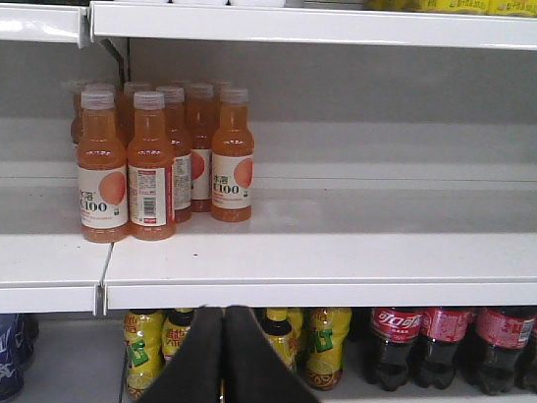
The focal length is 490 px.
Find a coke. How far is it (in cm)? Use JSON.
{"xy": [396, 324], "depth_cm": 78.2}
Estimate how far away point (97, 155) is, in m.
0.621
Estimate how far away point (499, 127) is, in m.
0.888
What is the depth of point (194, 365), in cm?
8.8
